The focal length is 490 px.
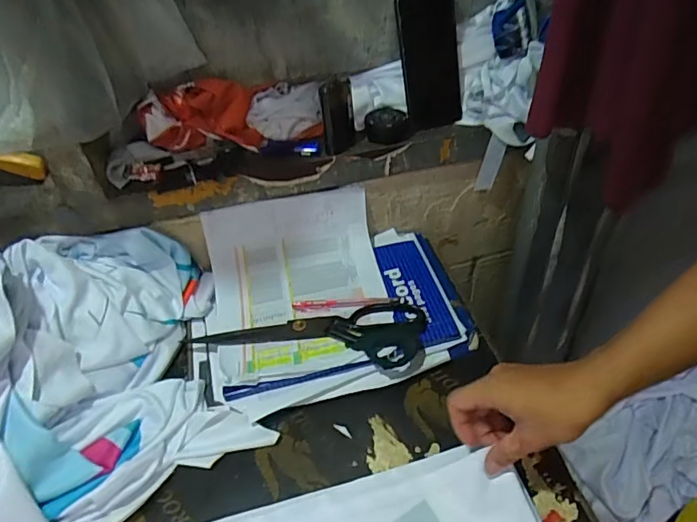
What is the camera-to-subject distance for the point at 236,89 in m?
0.60

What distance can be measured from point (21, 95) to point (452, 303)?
20.34 inches

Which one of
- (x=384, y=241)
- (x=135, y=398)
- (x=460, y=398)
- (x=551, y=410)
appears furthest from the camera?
(x=384, y=241)

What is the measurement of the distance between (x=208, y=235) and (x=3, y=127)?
25.0 centimetres

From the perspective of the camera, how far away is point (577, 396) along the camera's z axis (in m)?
0.40

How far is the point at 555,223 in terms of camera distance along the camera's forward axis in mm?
707

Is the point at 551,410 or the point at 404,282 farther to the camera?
the point at 404,282

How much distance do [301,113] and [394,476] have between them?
1.499 ft

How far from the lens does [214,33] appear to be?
57.6cm

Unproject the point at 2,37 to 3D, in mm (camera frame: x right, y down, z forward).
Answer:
(-301, -197, 451)

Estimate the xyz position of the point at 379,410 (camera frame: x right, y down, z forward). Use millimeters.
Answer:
(37, 169, 553)

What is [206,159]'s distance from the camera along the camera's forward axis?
0.65 m

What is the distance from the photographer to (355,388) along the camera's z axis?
57.1 cm

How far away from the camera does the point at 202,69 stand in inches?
23.72

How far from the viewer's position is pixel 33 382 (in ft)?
1.73

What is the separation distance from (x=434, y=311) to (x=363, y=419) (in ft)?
0.53

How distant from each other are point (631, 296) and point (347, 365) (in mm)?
592

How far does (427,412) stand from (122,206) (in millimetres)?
436

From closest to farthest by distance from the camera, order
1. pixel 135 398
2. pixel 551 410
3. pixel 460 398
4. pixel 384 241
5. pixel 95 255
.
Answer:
pixel 551 410
pixel 460 398
pixel 135 398
pixel 95 255
pixel 384 241

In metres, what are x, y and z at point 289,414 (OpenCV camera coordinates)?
(-0.063, 0.172, 0.558)

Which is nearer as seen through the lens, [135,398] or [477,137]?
[135,398]

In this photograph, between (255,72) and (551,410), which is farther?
(255,72)

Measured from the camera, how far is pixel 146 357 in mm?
612
